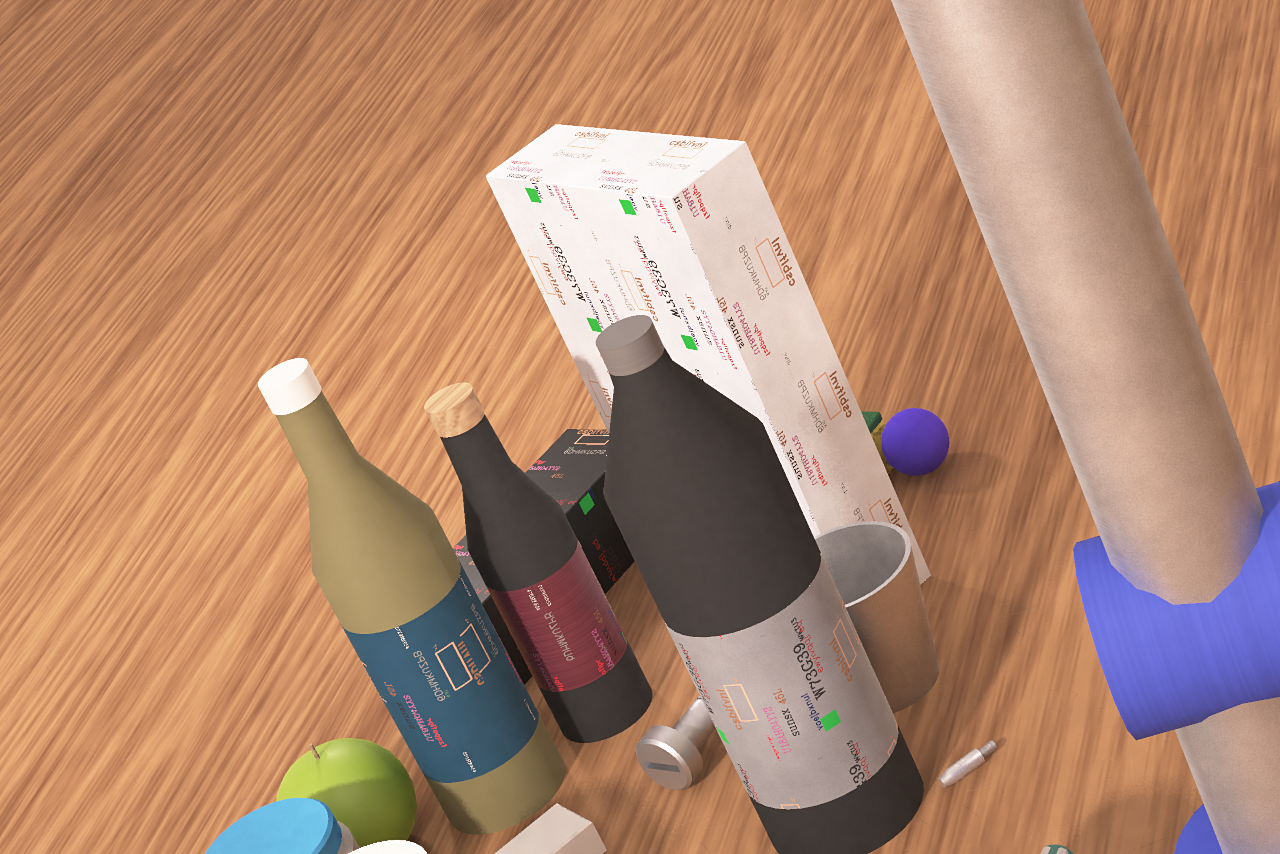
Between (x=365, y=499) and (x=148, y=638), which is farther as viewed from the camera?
(x=148, y=638)

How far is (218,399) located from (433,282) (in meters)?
0.206

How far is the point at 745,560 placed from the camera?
1367 mm

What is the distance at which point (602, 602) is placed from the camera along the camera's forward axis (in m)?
1.625

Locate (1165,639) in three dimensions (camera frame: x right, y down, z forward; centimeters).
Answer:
(22.4, 9.1, 118.1)

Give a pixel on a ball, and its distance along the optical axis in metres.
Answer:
(915, 441), 1.728 metres

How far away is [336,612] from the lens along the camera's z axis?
5.100 ft

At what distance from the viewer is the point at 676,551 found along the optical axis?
136.4 centimetres

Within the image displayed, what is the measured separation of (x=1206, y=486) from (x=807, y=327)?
441mm

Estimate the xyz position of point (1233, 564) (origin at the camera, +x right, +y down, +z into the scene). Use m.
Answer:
(0.251, 0.058, 1.173)

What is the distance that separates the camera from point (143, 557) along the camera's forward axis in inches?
83.24

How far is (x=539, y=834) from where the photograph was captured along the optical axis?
1.543 meters

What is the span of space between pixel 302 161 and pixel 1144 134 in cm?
100.0

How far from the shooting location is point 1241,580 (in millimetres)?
1175

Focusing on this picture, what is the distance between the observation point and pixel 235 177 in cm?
278.7

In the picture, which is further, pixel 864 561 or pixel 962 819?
pixel 864 561

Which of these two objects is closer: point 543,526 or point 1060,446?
point 543,526

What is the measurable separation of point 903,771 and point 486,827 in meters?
0.277
